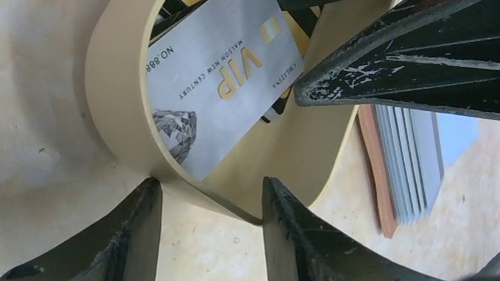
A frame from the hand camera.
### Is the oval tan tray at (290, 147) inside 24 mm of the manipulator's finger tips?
No.

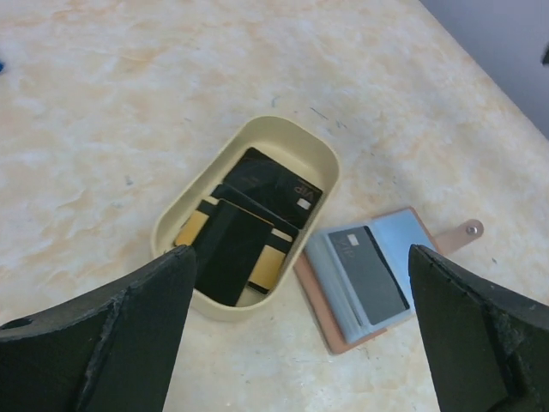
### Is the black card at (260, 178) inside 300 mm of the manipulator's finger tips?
Yes.

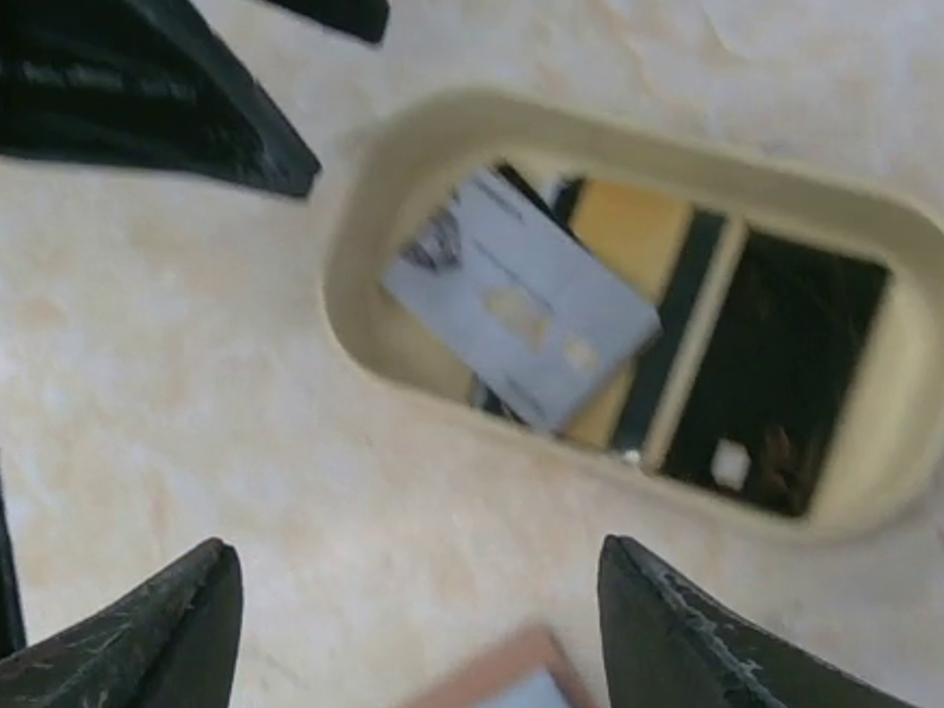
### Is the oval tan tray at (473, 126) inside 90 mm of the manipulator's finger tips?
No.

